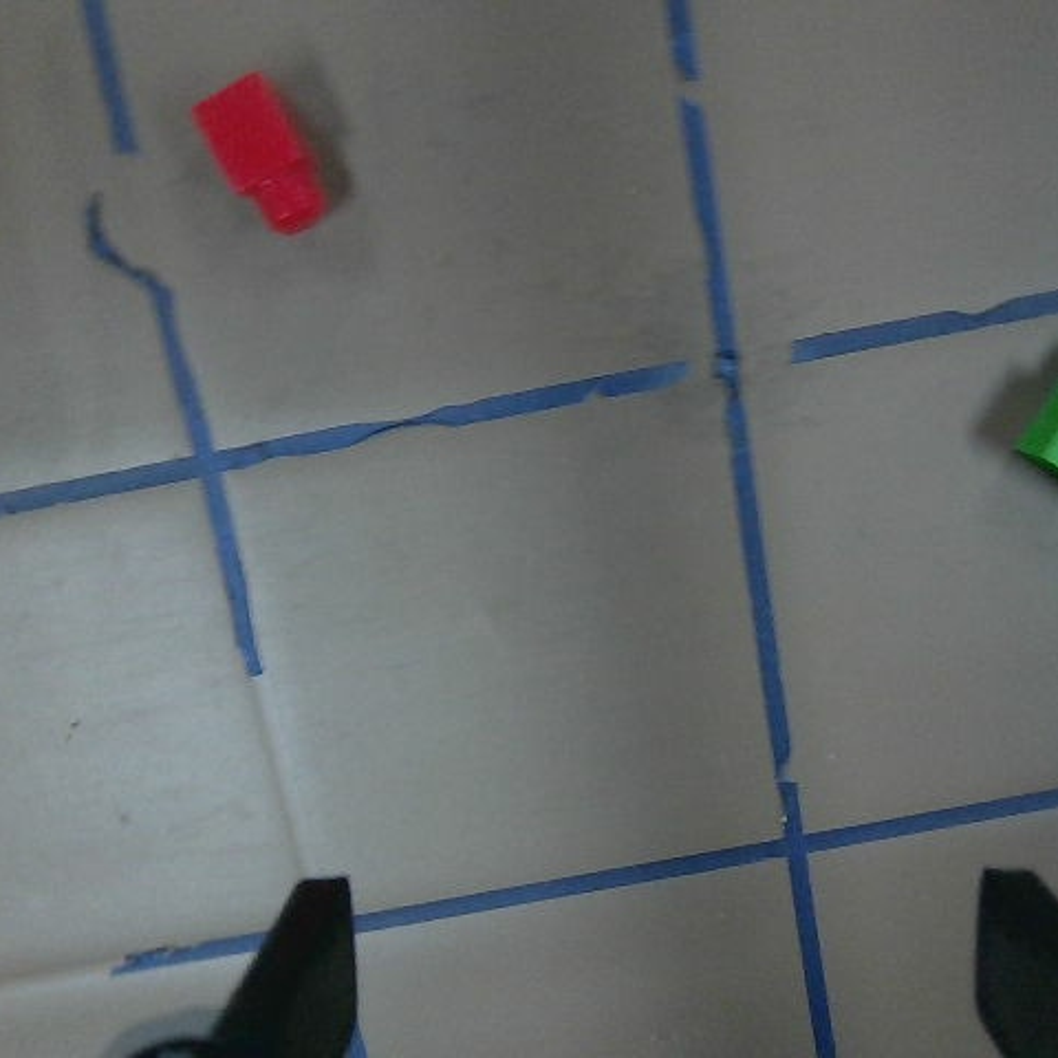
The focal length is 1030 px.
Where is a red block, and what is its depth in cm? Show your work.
Pixel: (263, 155)
Opposite edges: (227, 180), (301, 137)
Size in the image = sqrt((301 - 227)^2 + (180 - 137)^2) = 86 px
Real size ≈ 3.4 cm
Depth = focal length * real size / size in the image = 1030 * 3.4 / 86 = 40.7 cm
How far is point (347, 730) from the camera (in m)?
0.493
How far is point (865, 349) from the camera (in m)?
0.454
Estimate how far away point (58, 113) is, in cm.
43.1
